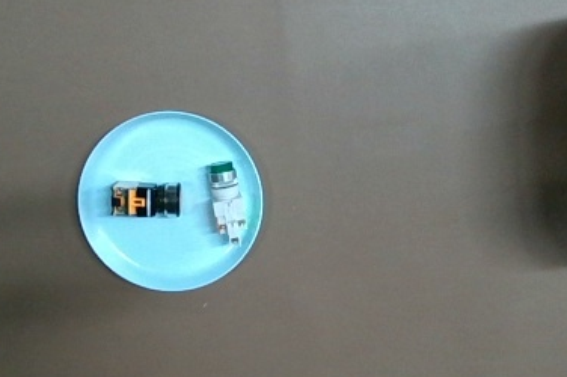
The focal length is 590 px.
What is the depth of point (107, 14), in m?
0.564
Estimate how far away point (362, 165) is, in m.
0.595
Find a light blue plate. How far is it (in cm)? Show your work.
Pixel: (166, 147)
Edges: (79, 201), (261, 201)
Size in the image = 261 − 79 = 182 px
Physical size ≈ 18.4 cm
Distance = focal length × physical size / size in the image = 590 × 18.4 / 182 = 59.6 cm
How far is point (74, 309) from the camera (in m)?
0.623
